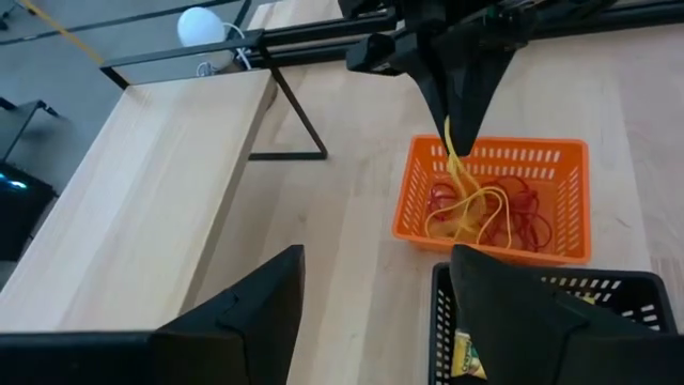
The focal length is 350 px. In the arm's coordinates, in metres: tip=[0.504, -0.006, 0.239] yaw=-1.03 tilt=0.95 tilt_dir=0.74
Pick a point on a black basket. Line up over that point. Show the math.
Black basket: at (627, 292)
Spot straight below the gripper: (426, 349)
Error right in the image ≈ 0.151 m
Error up in the image ≈ 0.033 m
Image right, in the arm's axes = (cos(yaw), sin(yaw)) = (cos(-1.03), sin(-1.03)) = (0.515, -0.857)
Image up, in the arm's axes = (-sin(yaw), cos(yaw)) = (0.857, 0.515)
Move = error right * image right + error up * image up = 0.151 * (0.515, -0.857) + 0.033 * (0.857, 0.515) = (0.106, -0.112) m
New position = tip + move = (0.504, -0.006) + (0.106, -0.112) = (0.610, -0.118) m
Distance to move = sqrt(0.106^2 + (-0.112)^2) = 0.154 m
Lined up before the move (within 0.02 m)? 0.154 >= 0.02, so no
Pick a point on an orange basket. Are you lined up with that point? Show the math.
Orange basket: at (547, 160)
Spot straight below the gripper: (426, 349)
Error right in the image ≈ 0.132 m
Error up in the image ≈ 0.158 m
Image right, in the arm's axes = (cos(yaw), sin(yaw)) = (cos(-1.03), sin(-1.03)) = (0.515, -0.857)
Image up, in the arm's axes = (-sin(yaw), cos(yaw)) = (0.857, 0.515)
Move = error right * image right + error up * image up = 0.132 * (0.515, -0.857) + 0.158 * (0.857, 0.515) = (0.203, -0.032) m
New position = tip + move = (0.504, -0.006) + (0.203, -0.032) = (0.707, -0.038) m
Distance to move = sqrt(0.203^2 + (-0.032)^2) = 0.206 m
Lined up (within 0.02 m)? 0.206 >= 0.02, so no
